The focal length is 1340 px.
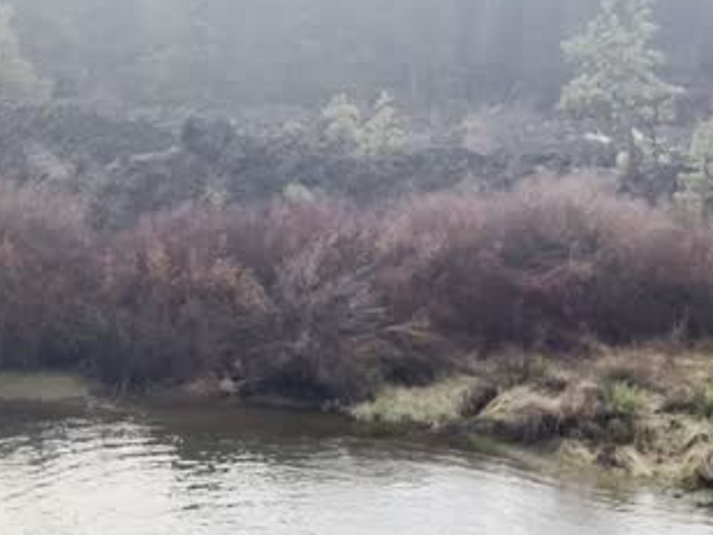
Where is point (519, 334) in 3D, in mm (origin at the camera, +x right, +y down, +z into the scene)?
(2935, 1213, 24457)

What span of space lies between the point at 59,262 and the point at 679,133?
35911 millimetres

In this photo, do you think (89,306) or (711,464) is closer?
(711,464)

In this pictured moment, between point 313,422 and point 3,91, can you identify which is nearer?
point 313,422

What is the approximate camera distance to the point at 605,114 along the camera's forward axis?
4632 centimetres

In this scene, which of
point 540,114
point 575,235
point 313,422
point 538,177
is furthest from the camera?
point 540,114

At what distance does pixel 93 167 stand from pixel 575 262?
1350 centimetres

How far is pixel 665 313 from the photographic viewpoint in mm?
25707

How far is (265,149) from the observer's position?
34.3m

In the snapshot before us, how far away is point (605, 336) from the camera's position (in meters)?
25.0

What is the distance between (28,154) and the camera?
112ft

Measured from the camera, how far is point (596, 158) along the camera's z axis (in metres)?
39.7

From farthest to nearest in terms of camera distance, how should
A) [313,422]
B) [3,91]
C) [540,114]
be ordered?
[540,114]
[3,91]
[313,422]

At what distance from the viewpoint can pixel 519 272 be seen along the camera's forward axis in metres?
25.5

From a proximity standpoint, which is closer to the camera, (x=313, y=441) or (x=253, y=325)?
(x=313, y=441)

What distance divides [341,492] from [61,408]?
6124 millimetres

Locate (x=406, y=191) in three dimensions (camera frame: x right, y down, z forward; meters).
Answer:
(1.25, -1.94, 34.18)

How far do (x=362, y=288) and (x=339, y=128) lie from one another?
17.6m

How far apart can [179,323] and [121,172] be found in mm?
10132

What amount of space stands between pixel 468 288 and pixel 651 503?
8.81 metres

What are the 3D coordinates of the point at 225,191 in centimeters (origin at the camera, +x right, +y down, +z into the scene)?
(-307, -179, 3131)

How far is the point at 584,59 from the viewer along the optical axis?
1837 inches

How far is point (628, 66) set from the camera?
4429 cm
